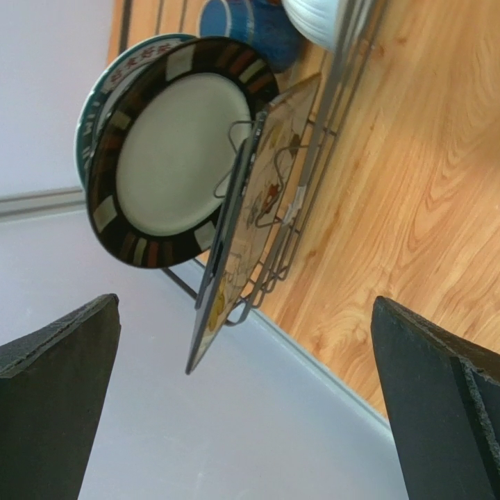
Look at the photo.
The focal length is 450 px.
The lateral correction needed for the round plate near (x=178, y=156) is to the left.
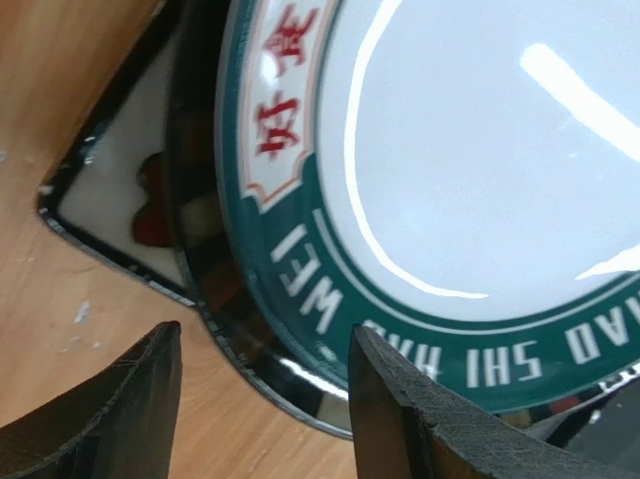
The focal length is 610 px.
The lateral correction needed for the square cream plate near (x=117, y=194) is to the left.
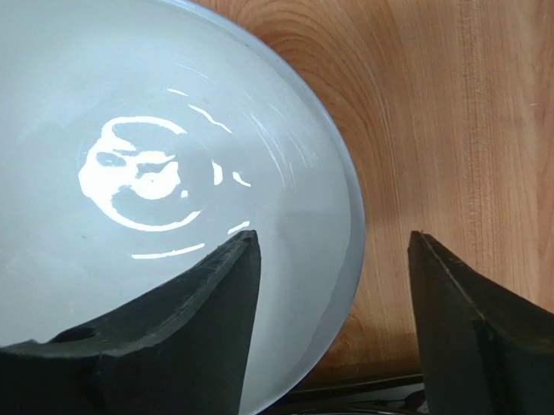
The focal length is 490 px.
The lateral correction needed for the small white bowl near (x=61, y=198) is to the left.
